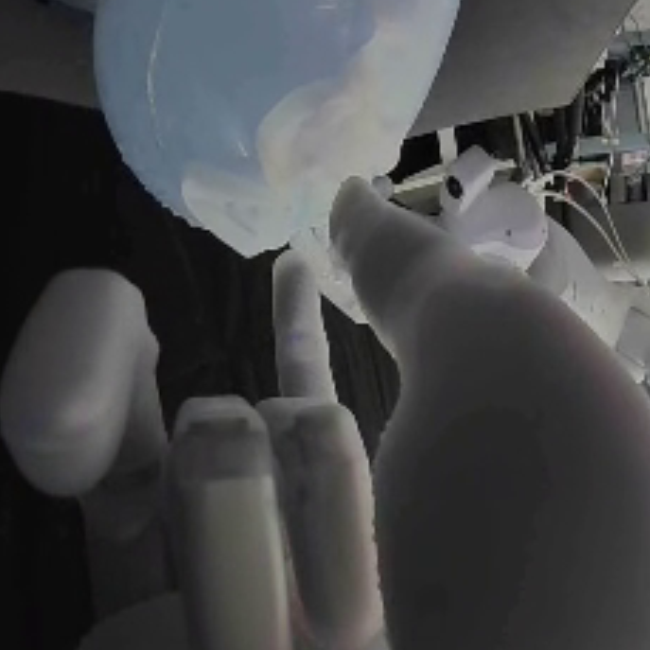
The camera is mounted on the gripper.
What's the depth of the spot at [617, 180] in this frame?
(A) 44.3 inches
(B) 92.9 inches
(A)
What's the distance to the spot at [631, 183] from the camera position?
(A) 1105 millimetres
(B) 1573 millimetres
(A)
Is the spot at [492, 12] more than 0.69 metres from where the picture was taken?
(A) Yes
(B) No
(B)
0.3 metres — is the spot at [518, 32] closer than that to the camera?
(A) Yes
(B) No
(B)
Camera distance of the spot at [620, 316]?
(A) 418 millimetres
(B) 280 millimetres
(A)
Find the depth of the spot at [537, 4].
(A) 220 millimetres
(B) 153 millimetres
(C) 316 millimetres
(C)
